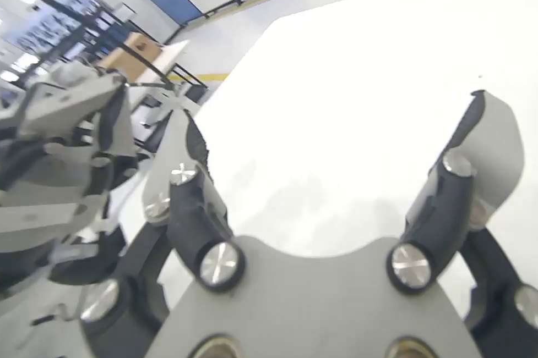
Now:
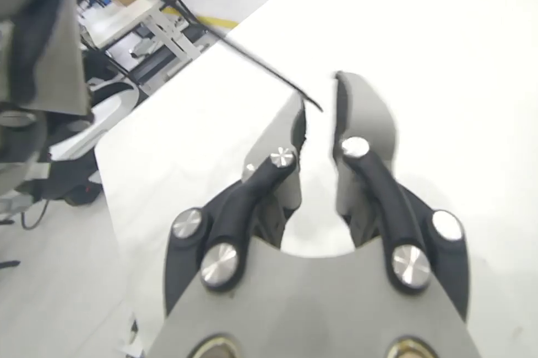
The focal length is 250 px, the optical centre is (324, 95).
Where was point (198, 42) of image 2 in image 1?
[201, 100]
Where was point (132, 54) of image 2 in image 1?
[145, 124]
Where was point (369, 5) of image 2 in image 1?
[323, 40]
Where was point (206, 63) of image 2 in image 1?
[202, 119]
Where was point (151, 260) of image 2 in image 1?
[174, 295]
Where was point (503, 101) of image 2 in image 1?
[421, 98]
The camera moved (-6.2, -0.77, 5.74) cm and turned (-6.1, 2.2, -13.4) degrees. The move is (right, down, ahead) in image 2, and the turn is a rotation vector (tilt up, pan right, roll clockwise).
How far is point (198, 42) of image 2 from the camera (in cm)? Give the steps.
Match in image 1: (201, 100)
Lens distortion: small
Corrected for the turn = (201, 100) rotated by (6.1, -2.2, 13.4) degrees = (193, 43)
Shift in x = 193 - 198 = -5 px, too small to triangulate
Depth by eye ≈ 220.2 cm
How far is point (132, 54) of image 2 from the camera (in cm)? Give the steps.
Match in image 1: (145, 124)
Lens distortion: too large to triangulate
Depth by eye ≈ 246.4 cm
